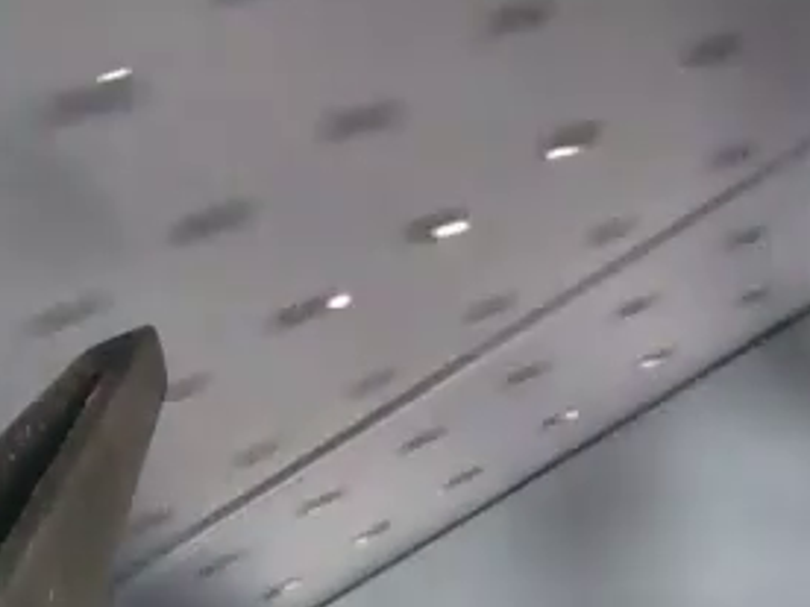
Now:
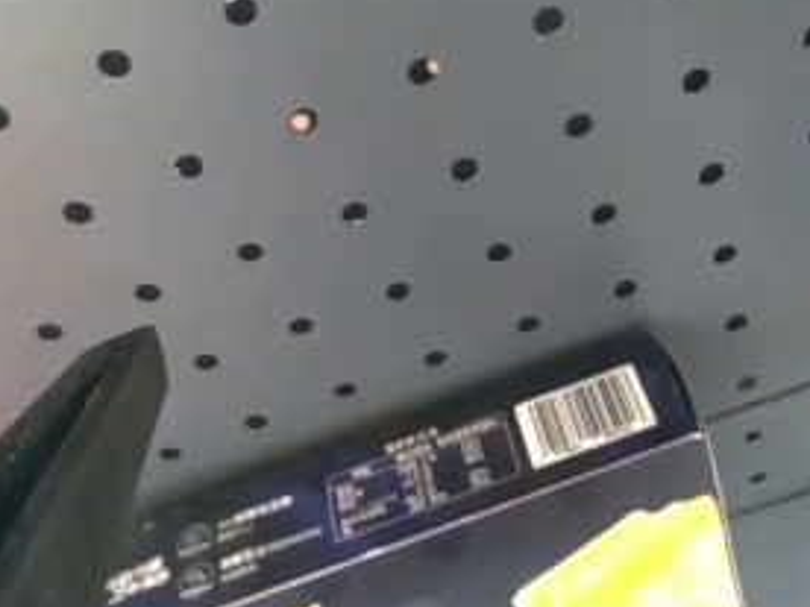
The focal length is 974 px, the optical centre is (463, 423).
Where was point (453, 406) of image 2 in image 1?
out of view
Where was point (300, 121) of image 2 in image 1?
out of view
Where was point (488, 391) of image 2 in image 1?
out of view
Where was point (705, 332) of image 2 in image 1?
hidden
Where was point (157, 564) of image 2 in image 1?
out of view
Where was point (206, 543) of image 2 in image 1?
out of view
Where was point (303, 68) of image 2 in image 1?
out of view
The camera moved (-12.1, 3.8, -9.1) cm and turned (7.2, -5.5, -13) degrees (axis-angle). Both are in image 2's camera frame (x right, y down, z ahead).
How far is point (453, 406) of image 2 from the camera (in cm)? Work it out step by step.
In image 1: out of view, so can't triangulate
Depth ≈ 25.0 cm
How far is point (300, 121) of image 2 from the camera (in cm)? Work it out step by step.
In image 1: out of view, so can't triangulate
Depth ≈ 19.1 cm
